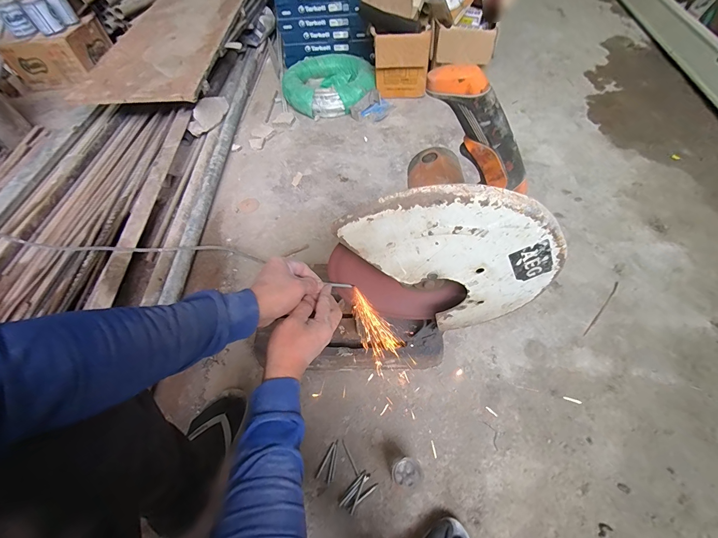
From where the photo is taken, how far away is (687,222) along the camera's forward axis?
990mm

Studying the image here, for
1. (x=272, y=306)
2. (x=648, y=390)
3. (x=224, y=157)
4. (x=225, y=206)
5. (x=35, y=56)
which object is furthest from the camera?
(x=35, y=56)

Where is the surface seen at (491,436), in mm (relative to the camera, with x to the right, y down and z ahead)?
(287, 365, 699)

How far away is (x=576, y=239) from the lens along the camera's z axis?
0.97 metres

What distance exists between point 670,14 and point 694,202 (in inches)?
50.80

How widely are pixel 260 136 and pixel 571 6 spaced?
6.733 ft

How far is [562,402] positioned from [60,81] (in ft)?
8.23

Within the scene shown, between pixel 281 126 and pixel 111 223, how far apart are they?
72.8 centimetres

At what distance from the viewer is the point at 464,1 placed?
1257 mm

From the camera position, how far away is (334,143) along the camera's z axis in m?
1.31

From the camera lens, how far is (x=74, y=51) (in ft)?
5.09

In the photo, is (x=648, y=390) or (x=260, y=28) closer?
(x=648, y=390)

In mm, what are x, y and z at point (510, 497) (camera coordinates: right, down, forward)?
(300, 453, 638)

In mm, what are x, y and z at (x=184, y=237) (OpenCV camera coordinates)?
(-530, -95, 979)

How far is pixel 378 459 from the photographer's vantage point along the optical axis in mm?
685

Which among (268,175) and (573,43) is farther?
(573,43)

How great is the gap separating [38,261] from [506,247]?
122.2 cm

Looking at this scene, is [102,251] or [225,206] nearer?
[102,251]

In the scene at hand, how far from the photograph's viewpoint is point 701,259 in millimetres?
911

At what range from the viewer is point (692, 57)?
4.640 feet

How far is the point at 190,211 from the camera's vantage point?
1036mm

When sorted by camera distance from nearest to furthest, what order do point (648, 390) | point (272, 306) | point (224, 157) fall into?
point (272, 306), point (648, 390), point (224, 157)

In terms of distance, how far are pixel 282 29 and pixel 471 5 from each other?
829 mm
